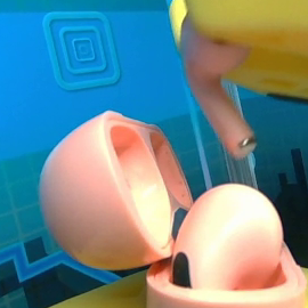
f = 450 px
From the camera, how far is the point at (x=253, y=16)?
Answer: 0.068 m
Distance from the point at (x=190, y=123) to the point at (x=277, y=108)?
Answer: 0.162 m
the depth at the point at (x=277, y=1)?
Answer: 0.065 m
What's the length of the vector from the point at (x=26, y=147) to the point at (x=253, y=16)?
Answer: 0.584 m
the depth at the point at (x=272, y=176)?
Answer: 0.837 m
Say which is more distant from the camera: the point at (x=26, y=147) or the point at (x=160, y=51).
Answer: The point at (x=160, y=51)
